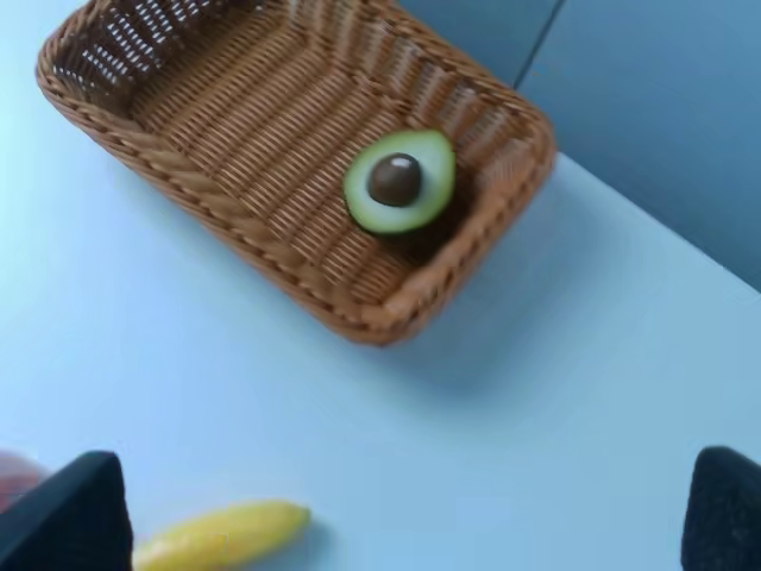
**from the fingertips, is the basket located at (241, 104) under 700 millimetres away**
yes

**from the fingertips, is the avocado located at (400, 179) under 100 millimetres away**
no

